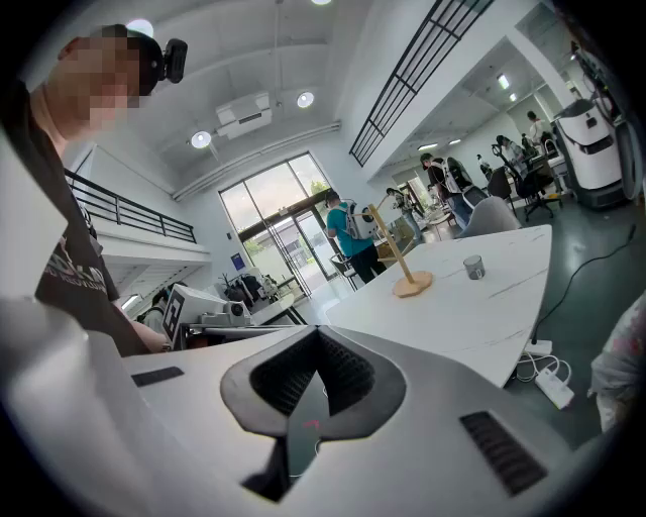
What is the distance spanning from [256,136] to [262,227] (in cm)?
291.1

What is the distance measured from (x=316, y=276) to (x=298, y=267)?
2.075ft

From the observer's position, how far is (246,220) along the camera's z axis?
14.190 feet

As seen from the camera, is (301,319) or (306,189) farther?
(306,189)

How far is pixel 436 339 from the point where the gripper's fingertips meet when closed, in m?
0.325

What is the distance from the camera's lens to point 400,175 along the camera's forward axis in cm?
476.1

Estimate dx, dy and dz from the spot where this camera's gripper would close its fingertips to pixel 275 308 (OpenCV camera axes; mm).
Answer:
(-476, 540, 1453)

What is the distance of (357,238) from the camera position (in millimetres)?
2051

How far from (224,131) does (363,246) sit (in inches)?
179.40

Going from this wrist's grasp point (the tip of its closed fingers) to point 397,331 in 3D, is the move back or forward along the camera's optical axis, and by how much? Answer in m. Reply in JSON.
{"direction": "forward", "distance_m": 0.250}

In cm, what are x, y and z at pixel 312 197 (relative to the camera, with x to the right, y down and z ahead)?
(-23.9, -182.2, 476.5)

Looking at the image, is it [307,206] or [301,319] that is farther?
[307,206]

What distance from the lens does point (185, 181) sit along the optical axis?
3.423m

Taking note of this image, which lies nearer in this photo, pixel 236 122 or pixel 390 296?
pixel 390 296

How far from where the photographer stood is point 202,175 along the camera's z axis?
139.88 inches

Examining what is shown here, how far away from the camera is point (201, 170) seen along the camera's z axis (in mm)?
3529

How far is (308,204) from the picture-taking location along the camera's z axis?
473.0 centimetres

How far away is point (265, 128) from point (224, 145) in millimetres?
1392

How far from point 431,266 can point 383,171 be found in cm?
554.9

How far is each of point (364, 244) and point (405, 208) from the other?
100.81 inches

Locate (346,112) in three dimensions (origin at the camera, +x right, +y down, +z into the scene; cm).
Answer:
(85.9, -449.6, 379.3)

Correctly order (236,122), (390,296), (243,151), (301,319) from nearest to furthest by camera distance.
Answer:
(390,296) < (301,319) < (236,122) < (243,151)

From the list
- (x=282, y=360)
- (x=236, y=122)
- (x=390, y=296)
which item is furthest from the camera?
(x=236, y=122)

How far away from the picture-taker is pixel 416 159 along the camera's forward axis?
448.2cm

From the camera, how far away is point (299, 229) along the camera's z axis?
4.694 m

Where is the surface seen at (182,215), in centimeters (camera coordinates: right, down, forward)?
(-418.0, -115.6, 363.4)

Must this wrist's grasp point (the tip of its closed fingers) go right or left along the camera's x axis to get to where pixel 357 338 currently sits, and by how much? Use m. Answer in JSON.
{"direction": "right", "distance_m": 0.030}
